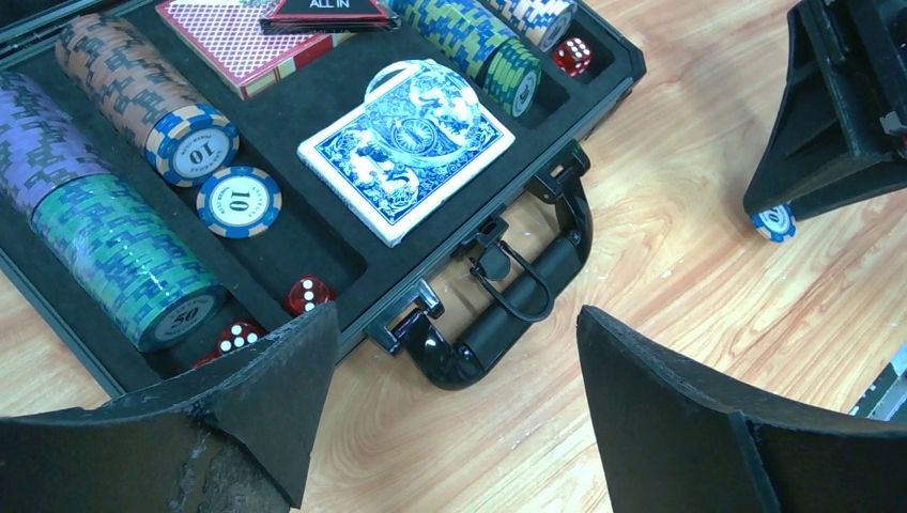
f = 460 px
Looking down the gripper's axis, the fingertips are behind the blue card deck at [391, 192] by 3 in.
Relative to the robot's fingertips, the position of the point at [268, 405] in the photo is lower.
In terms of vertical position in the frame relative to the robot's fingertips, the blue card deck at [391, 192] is further up.
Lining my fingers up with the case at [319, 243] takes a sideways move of 3 in left.
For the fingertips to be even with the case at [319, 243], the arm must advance 3 in.
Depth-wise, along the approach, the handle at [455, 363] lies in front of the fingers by 1 in.
